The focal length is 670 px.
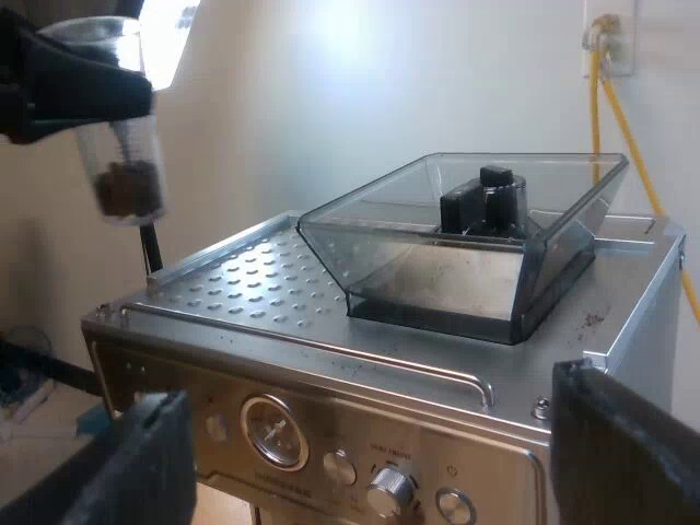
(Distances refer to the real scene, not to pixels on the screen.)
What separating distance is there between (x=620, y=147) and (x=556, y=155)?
0.68 meters

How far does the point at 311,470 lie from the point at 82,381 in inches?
79.54

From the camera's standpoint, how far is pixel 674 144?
0.99 metres

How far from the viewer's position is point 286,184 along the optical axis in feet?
4.68

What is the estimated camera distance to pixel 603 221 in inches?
17.55

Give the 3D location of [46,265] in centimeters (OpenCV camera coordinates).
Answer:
(-94.9, -2.9, 204.2)

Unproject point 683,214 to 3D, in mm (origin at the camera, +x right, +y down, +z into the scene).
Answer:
(487, -90, 1015)

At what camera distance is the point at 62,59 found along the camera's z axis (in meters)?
0.33

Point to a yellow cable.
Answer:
(639, 153)

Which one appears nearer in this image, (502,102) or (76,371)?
(502,102)

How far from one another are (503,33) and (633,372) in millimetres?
866

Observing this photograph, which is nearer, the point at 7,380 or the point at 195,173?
the point at 195,173

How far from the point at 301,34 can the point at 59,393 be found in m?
1.55

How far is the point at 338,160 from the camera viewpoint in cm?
132.9

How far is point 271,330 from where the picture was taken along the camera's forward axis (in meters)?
0.36

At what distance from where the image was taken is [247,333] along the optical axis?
363 millimetres

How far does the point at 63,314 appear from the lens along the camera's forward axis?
208.1cm

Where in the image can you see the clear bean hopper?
(470,241)

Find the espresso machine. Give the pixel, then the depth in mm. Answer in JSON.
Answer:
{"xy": [252, 283], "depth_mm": 431}

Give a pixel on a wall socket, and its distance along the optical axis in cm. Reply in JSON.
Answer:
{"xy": [609, 39], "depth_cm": 99.7}

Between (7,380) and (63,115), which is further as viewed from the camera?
(7,380)

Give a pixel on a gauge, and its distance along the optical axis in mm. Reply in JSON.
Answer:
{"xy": [270, 432], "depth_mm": 346}
